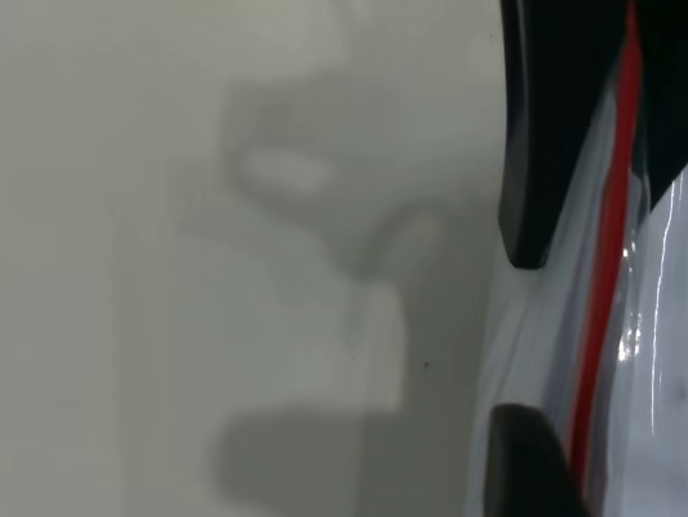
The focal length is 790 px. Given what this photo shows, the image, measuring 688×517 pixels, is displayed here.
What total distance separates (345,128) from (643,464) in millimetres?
147

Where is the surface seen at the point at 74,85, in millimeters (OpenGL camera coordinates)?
(-96, 61, -286)

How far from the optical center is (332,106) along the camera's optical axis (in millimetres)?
281

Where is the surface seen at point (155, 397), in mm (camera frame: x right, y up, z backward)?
(-62, -46, -259)

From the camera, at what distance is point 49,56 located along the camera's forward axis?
11.36 inches

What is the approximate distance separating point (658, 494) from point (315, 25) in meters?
0.195

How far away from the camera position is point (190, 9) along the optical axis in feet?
0.956

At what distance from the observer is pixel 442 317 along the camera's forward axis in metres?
0.263

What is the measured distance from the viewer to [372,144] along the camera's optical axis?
0.277 meters

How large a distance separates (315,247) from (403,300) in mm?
35

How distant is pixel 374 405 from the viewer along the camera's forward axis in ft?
0.842

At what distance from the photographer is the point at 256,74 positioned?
285 mm

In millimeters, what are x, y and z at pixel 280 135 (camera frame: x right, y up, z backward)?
(-22, 43, -279)

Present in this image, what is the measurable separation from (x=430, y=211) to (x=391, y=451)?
82 millimetres

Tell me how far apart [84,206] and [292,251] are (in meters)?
0.074

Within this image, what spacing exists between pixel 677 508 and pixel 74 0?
0.267 metres

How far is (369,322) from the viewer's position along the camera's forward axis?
10.35 inches

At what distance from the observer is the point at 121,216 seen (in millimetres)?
275
